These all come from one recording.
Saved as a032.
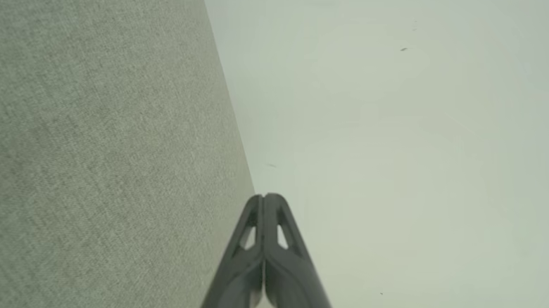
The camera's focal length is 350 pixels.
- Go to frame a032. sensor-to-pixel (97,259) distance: 18.8 cm
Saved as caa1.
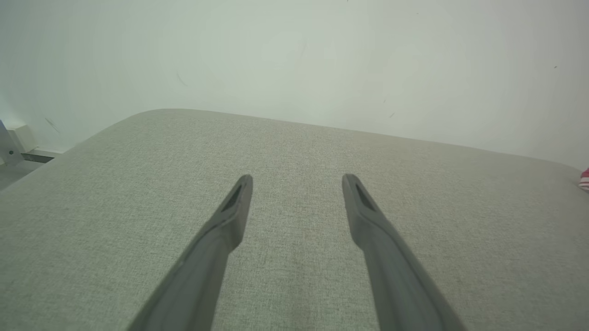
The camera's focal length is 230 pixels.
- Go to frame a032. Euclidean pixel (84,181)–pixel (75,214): 2.0 cm
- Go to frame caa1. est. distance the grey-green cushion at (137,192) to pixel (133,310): 13.2 cm
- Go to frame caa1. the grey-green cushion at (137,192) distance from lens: 24.6 cm
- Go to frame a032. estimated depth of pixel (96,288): 18.4 cm
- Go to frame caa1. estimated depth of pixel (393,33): 52.4 cm
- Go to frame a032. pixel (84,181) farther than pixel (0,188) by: 4.7 cm
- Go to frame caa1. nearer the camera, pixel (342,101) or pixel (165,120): pixel (165,120)
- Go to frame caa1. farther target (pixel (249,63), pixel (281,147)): pixel (249,63)
